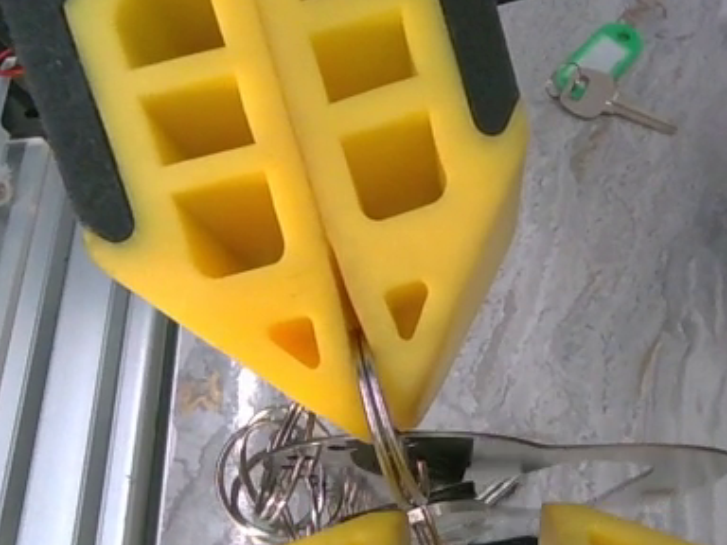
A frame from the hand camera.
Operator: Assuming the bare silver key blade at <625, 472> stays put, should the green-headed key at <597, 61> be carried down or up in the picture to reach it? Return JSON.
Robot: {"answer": "down"}
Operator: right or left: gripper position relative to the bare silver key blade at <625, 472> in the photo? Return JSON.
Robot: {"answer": "left"}
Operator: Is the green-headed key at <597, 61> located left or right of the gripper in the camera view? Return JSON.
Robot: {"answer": "right"}
